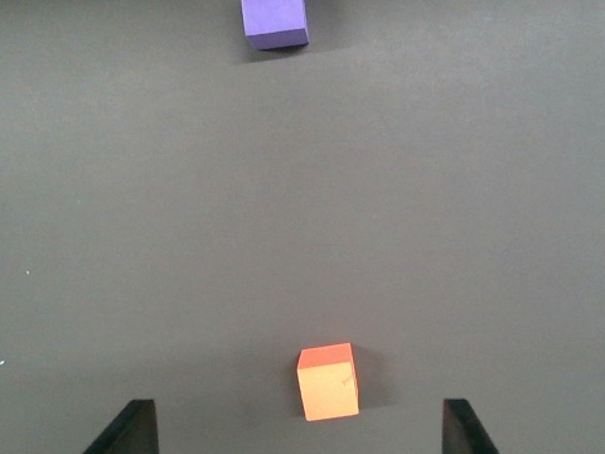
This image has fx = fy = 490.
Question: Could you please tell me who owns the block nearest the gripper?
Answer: Sorry, I can't tell from the photo.

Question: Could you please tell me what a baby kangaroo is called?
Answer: A joey

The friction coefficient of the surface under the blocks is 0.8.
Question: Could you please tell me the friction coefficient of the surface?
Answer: The surface's friction coefficient is 0.8.

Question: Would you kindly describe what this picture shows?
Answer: An orange block and a purple block sit apart on a plain grey surface, with two dark gripper tips at the bottom edge.

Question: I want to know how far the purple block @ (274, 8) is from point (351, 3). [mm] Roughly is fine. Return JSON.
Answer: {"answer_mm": 100}

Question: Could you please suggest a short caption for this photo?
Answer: Two coloured blocks on grey

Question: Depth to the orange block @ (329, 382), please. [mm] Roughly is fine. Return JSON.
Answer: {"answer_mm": 540}

